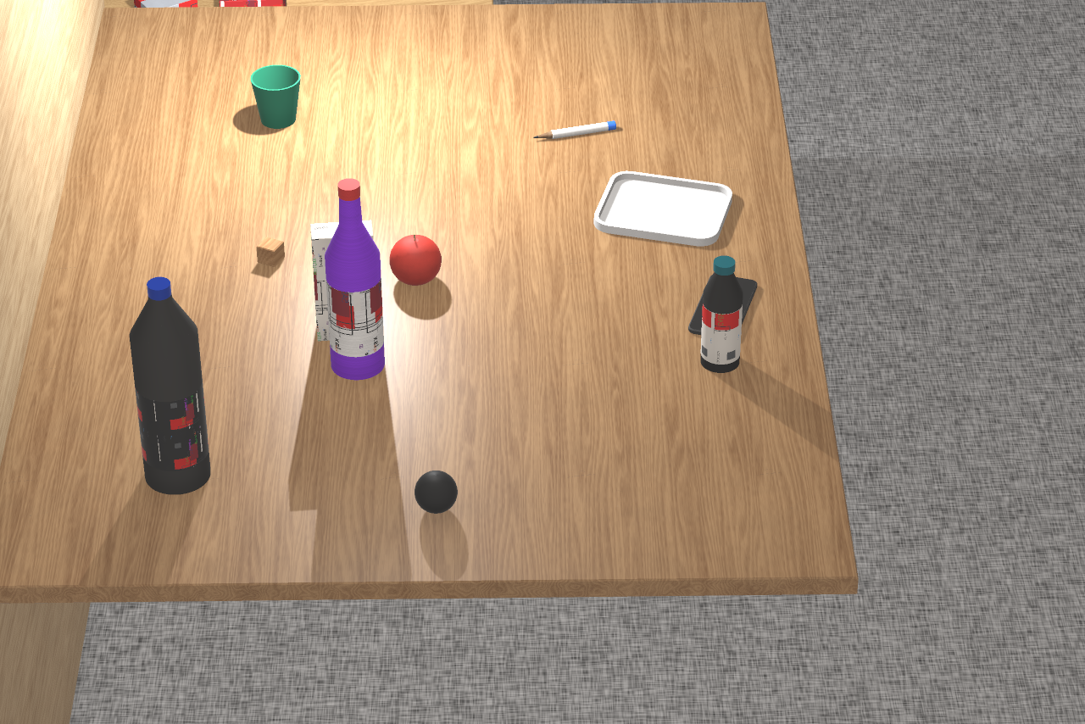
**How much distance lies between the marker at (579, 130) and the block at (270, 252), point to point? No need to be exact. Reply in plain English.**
Best guess: 0.6m.

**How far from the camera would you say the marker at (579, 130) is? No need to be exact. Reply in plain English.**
Close to 4.4m.

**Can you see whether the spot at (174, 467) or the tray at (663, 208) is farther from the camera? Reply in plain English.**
The tray at (663, 208), I'd say.

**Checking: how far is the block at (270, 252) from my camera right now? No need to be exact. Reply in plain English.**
It's about 4.1m away.

